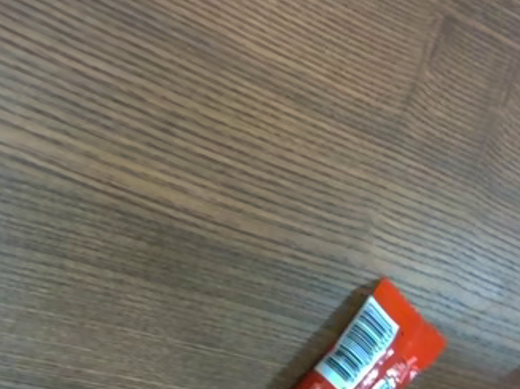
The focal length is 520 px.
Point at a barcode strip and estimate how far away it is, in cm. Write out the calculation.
Pixel: (364, 343)
Edges: (333, 383), (385, 313)
Apparent span = sqrt((385 - 333)**2 + (383 - 313)**2) = 87 px
Physical span ~ 3.1 cm
Distance from the camera = focal length * physical span / apparent span = 520 * 3.1 / 87 = 18.5 cm
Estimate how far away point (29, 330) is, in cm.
15.4
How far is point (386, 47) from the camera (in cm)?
17.4
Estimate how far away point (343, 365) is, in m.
0.175
